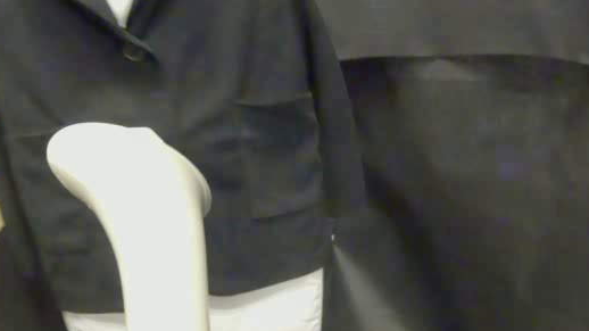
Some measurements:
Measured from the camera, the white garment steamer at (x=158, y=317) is 4.2 in away.
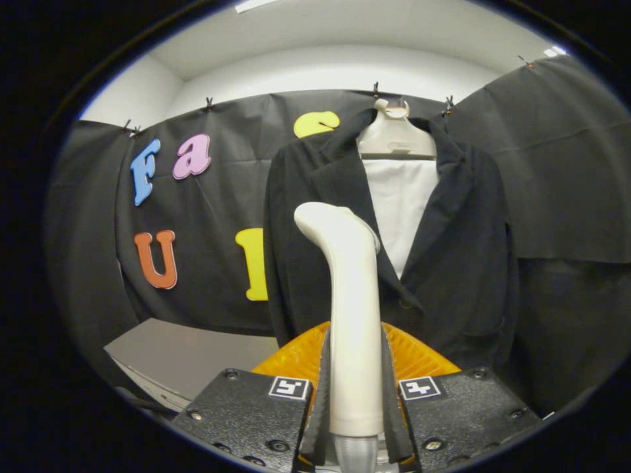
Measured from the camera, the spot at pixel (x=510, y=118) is 13.4 in away.
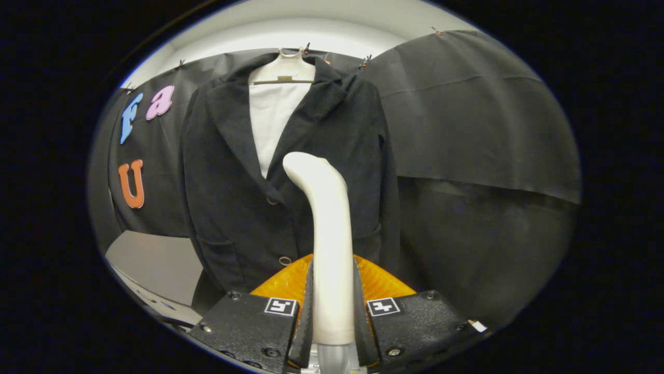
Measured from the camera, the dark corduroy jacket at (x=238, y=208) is 8.9 in away.
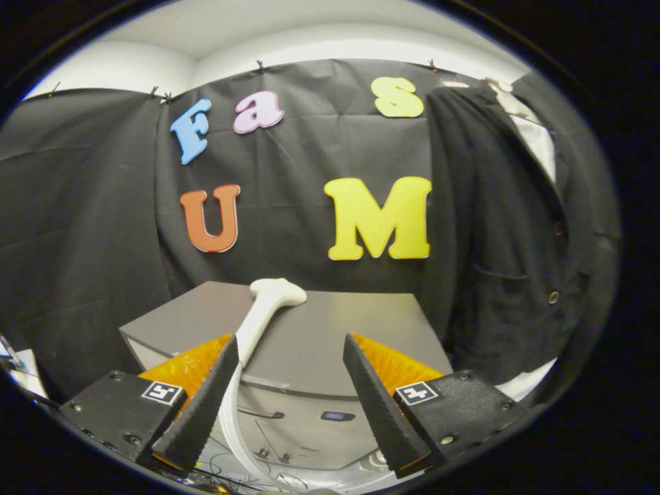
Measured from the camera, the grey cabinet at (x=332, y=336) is 12.3 in away.
